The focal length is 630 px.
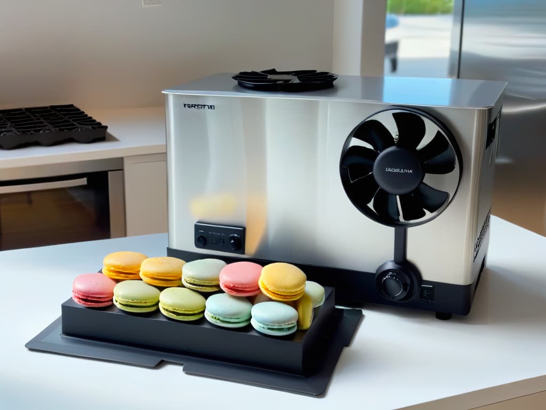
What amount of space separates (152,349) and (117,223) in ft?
4.27

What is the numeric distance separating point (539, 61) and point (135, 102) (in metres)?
1.61

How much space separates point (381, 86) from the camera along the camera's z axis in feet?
3.20

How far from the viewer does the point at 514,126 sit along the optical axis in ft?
8.56

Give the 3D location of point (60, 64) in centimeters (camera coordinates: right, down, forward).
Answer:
(-82, -54, 241)

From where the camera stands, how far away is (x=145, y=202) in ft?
6.71

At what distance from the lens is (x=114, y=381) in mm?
736

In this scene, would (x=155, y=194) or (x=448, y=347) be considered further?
(x=155, y=194)

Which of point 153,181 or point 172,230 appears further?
point 153,181

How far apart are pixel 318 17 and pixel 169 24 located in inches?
26.1

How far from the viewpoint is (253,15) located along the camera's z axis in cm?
266

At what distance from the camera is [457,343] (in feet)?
2.74

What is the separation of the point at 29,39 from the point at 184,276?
1.85 meters

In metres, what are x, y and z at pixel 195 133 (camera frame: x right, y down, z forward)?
(-0.12, -0.11, 0.96)

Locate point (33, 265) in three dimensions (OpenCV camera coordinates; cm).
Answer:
(-41, 10, 108)

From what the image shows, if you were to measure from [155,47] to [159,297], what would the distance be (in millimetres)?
1915

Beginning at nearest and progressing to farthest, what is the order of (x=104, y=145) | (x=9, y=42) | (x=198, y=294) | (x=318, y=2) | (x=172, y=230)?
(x=198, y=294) < (x=172, y=230) < (x=104, y=145) < (x=9, y=42) < (x=318, y=2)

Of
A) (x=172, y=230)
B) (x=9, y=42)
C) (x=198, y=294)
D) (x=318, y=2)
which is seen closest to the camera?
(x=198, y=294)

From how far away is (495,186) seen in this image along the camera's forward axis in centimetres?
278

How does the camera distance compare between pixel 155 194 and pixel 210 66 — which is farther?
pixel 210 66

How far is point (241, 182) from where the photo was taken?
0.96 m

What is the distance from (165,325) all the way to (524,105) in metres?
2.17

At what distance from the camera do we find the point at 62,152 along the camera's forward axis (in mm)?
1840
